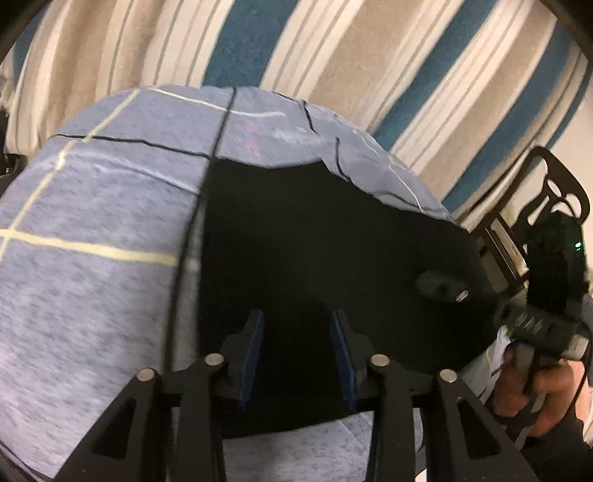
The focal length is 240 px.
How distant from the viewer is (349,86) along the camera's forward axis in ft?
1.496

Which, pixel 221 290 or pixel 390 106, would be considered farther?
pixel 390 106

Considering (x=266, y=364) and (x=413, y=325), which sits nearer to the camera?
(x=266, y=364)

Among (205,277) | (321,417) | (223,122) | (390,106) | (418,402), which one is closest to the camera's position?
(418,402)

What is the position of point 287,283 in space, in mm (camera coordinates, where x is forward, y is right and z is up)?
(142, -5, -26)

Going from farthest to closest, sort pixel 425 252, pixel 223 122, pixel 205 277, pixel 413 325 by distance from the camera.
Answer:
pixel 223 122
pixel 425 252
pixel 413 325
pixel 205 277

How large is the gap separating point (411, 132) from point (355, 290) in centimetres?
66.6

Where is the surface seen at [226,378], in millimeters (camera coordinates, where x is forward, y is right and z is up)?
(67, -24, -46)

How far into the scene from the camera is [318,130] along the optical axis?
1.254 ft

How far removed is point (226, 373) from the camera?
0.070m

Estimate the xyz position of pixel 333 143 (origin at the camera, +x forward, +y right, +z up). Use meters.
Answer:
(0.299, 0.050, 0.135)

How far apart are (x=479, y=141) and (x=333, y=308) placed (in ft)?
2.863

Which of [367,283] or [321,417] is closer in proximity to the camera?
[321,417]

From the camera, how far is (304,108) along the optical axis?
16.33 inches

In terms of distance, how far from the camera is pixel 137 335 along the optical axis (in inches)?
3.56

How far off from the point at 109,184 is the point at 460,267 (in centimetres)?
36.9

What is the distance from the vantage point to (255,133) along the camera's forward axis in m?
0.272

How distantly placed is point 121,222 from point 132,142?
0.113 metres

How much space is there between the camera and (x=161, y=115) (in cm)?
22.6

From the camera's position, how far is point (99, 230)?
0.113m

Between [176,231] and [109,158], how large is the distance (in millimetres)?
114

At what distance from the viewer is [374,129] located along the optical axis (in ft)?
1.921

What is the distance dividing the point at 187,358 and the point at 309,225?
0.411 ft
